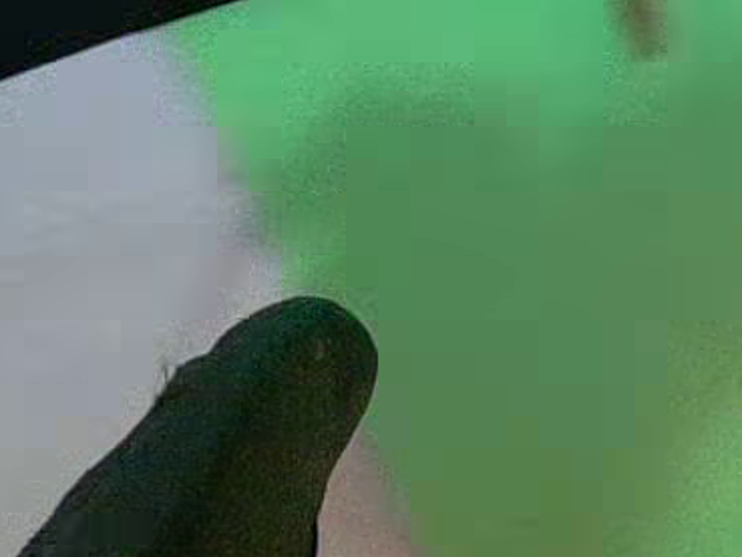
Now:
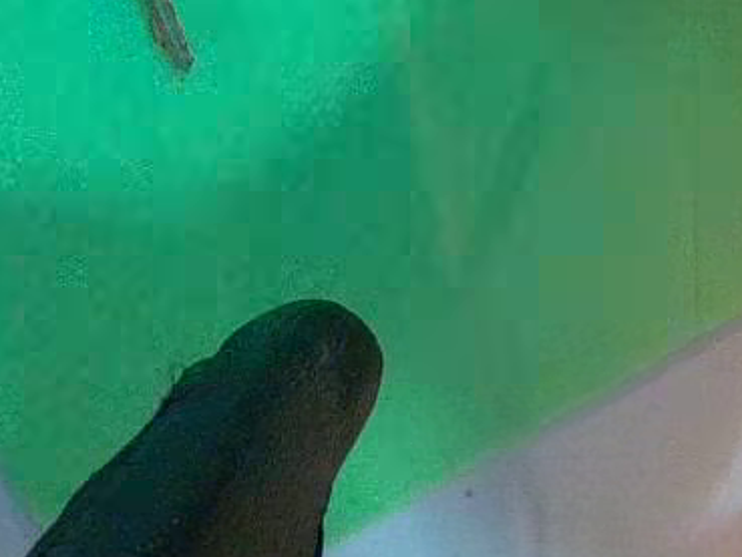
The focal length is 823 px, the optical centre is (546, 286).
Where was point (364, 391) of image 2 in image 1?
on the gripper
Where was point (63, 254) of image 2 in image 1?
[477, 243]
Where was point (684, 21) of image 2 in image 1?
out of view
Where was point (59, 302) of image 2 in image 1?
[462, 292]
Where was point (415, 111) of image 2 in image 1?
out of view
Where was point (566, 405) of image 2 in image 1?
out of view
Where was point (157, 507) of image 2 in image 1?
on the gripper
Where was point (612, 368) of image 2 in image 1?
out of view
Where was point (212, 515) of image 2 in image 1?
on the gripper
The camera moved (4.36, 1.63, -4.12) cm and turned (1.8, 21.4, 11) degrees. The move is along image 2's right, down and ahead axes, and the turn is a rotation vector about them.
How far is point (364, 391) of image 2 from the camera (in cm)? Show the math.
Same point in image 1: it moves with the camera, so can't triangulate
Depth by eye ~ 10.2 cm
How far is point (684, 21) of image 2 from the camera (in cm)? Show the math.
Same point in image 1: out of view, so can't triangulate
Depth by eye ~ 33.2 cm
